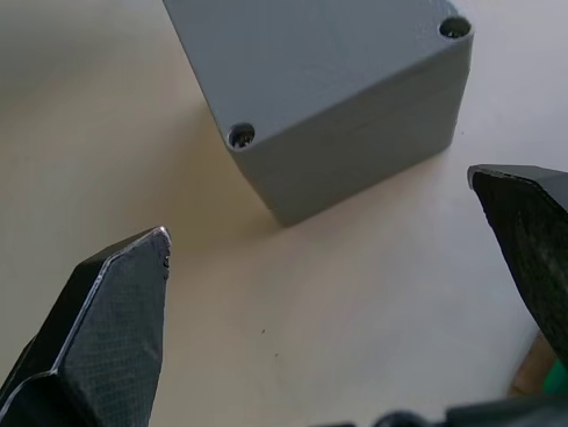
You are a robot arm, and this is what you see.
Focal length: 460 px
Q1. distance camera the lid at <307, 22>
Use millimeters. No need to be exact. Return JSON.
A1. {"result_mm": 132}

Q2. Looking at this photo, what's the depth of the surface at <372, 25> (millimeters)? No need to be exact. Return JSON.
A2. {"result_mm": 127}

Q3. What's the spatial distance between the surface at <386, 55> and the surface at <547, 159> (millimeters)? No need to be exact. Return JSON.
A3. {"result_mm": 73}

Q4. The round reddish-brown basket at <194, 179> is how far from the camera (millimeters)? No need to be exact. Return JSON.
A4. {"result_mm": null}

